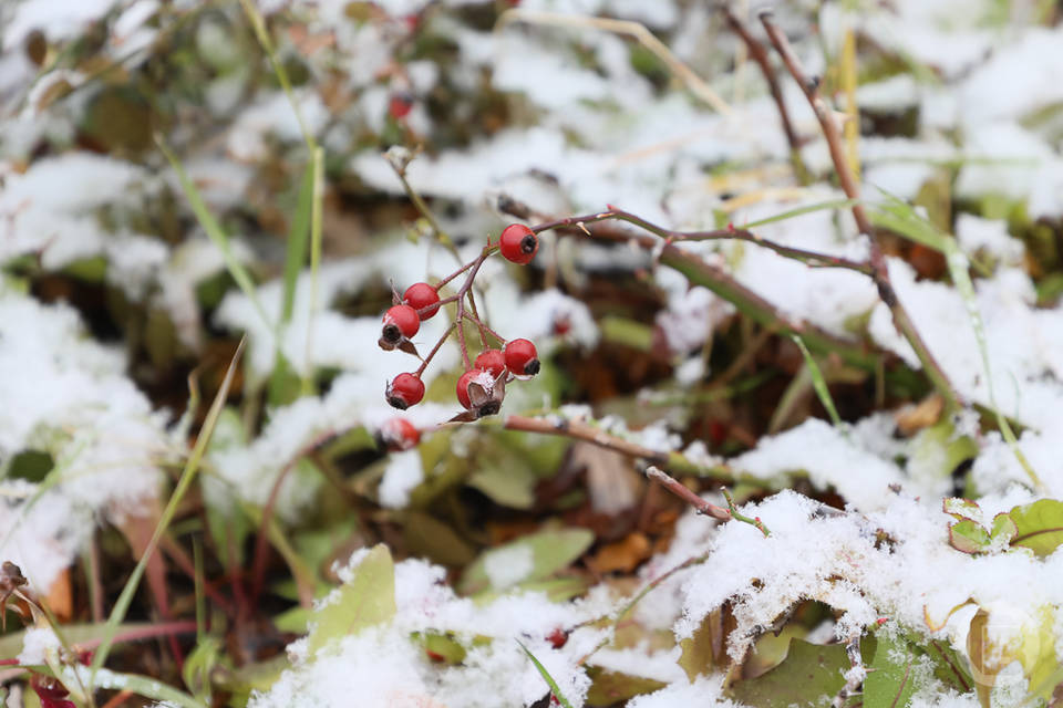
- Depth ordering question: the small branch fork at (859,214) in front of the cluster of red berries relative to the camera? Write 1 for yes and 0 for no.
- 0
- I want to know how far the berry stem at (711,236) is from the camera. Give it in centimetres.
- 23.9 centimetres.
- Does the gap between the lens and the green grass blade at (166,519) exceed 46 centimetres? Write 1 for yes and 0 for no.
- 0
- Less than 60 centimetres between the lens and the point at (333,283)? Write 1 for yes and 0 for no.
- 1
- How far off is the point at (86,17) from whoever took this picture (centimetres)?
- 34.1 centimetres.
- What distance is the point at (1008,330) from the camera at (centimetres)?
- 29.2 centimetres.
